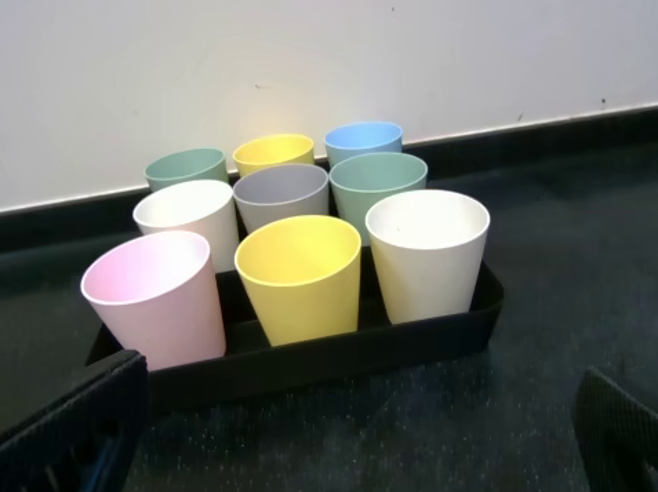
From where this photo was taken, how far away is the yellow cup at <297, 257>? -> About 31.9 centimeters
how wide the yellow cup at <297, 257> is? -> About 6.9 centimeters
